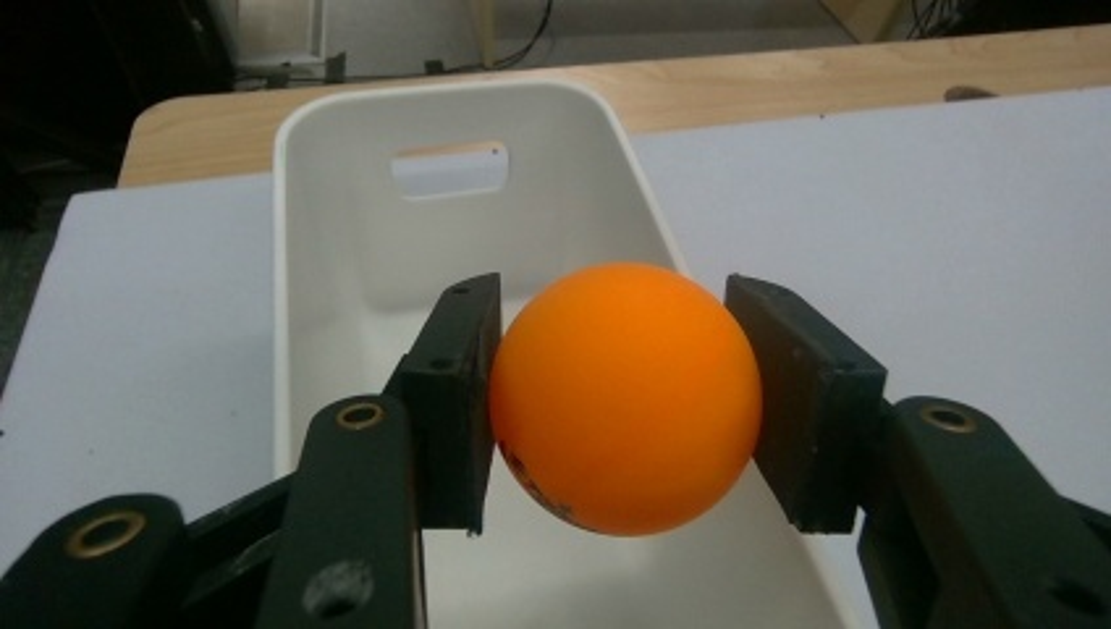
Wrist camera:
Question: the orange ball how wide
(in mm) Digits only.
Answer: 41

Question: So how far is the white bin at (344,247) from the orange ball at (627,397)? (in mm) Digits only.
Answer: 158

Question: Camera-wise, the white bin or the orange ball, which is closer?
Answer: orange ball

